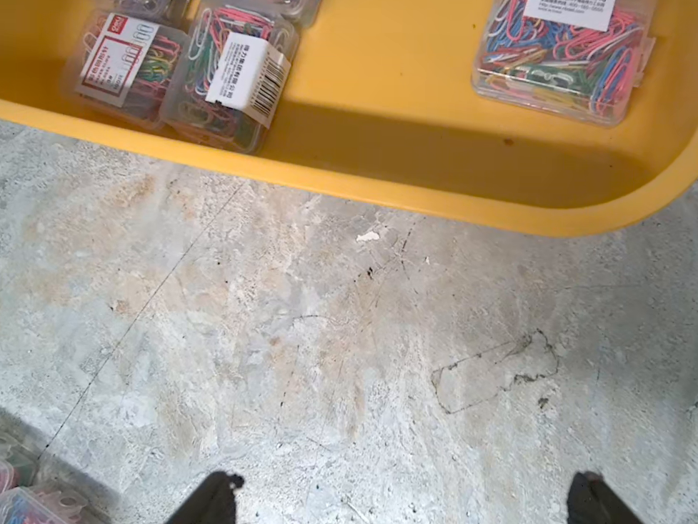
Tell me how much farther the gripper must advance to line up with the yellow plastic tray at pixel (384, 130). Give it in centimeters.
17.9 cm
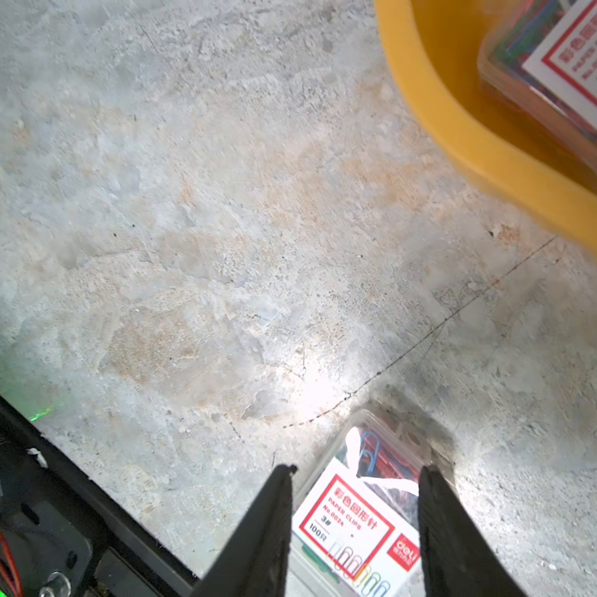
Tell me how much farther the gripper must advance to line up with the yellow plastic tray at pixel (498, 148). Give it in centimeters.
1.8 cm
